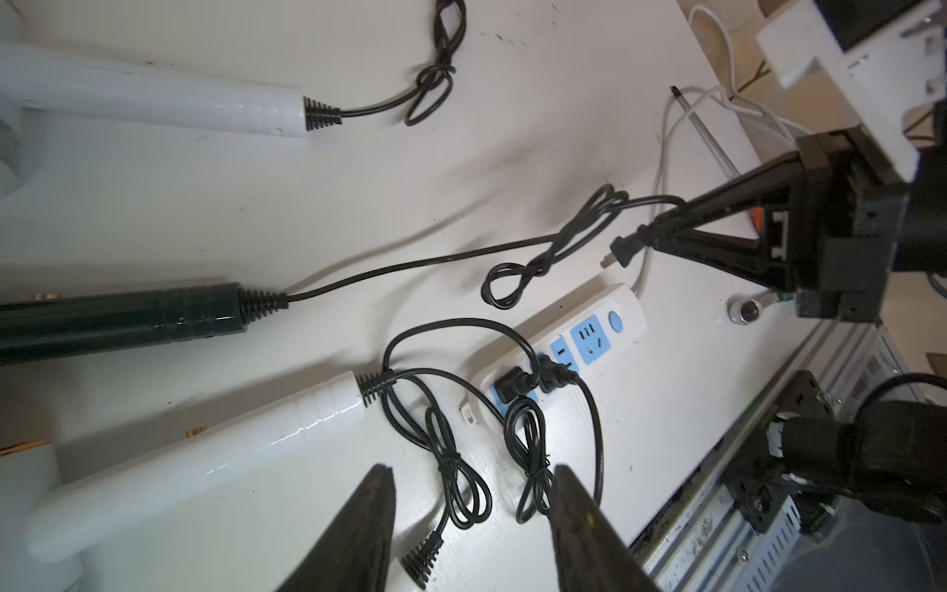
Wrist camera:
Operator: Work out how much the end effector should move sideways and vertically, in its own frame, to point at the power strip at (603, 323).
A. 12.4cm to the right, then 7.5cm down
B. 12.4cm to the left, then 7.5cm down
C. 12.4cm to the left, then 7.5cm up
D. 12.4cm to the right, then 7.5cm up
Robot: A
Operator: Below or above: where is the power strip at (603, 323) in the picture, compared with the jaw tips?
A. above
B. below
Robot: A
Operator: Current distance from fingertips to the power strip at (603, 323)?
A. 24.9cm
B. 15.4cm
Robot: A
